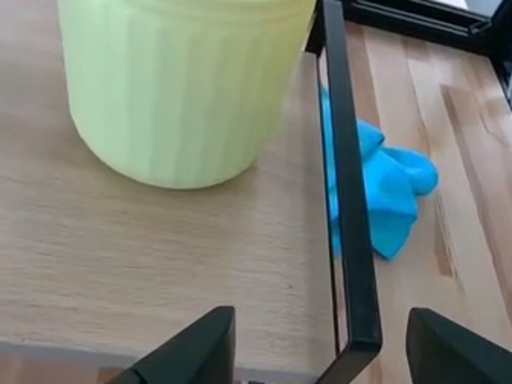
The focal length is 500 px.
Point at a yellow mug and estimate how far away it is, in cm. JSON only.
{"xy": [188, 66], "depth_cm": 14.9}
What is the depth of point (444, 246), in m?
0.44
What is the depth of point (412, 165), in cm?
44.0
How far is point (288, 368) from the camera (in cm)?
17.2
